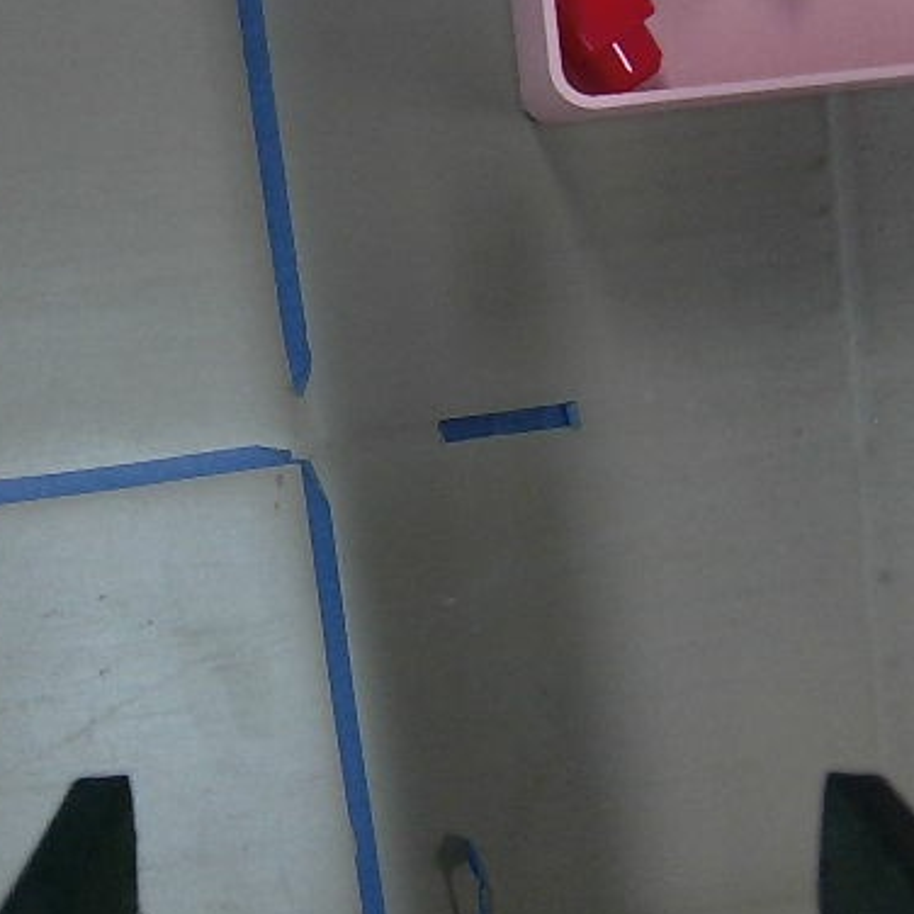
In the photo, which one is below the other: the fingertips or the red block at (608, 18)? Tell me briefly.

The fingertips appear below the red block at (608, 18) in the photo.

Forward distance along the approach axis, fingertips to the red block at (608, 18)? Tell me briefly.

Around 30.6 centimeters forward.

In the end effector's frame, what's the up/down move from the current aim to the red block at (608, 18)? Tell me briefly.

You need 17.0 centimeters up.

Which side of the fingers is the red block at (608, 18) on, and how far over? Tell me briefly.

Probably 6.8 centimeters to the right.

